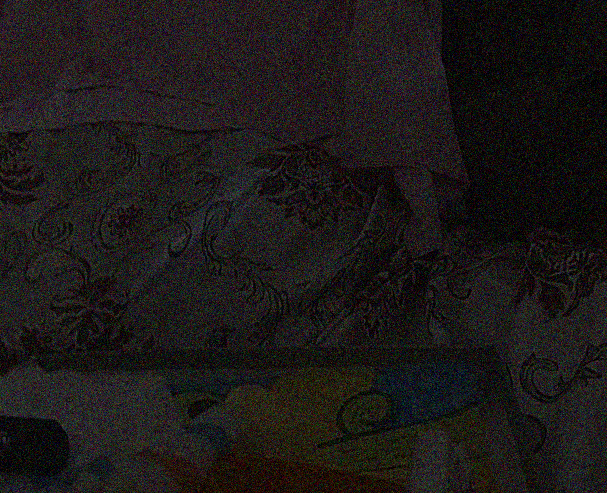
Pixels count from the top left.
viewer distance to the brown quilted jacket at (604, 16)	17.9 inches.
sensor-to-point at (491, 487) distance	10.8 inches.
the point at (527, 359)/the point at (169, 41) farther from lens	The point at (169, 41).
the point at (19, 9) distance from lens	34.8 inches.
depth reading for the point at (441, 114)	24.5 inches.
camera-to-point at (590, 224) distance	22.3 inches.
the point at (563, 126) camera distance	21.6 inches.
